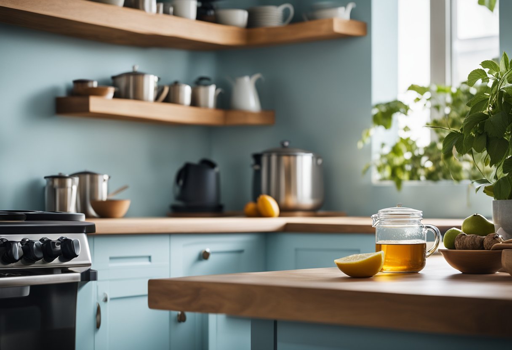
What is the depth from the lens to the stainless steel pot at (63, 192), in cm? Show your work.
Opposite edges: (60, 173), (60, 211)
True size across the line of sight ≈ 16.1 cm
Size in the image = 211 - 173 = 38 px
Focal length ≈ 680 px
Distance from the camera = focal length * true size / size in the image = 680 * 16.1 / 38 = 288.1 cm
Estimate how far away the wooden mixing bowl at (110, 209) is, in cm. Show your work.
Opposite edges: (90, 205), (129, 205)
True size across the line of sight ≈ 16.8 cm
Size in the image = 129 - 90 = 39 px
Distance from the camera = focal length * true size / size in the image = 680 * 16.8 / 39 = 292.9 cm
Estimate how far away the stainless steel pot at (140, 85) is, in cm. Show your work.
Opposite edges: (111, 79), (168, 87)
True size across the line of sight ≈ 26.7 cm
Size in the image = sqrt((168 - 111)^2 + (87 - 79)^2) = 58 px
Distance from the camera = focal length * true size / size in the image = 680 * 26.7 / 58 = 313.0 cm
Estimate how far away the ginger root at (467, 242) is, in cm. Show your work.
Opposite edges: (454, 241), (483, 242)
True size across the line of sight ≈ 5.9 cm
Size in the image = sqrt((483 - 454)^2 + (242 - 241)^2) = 29 px
Distance from the camera = focal length * true size / size in the image = 680 * 5.9 / 29 = 138.3 cm
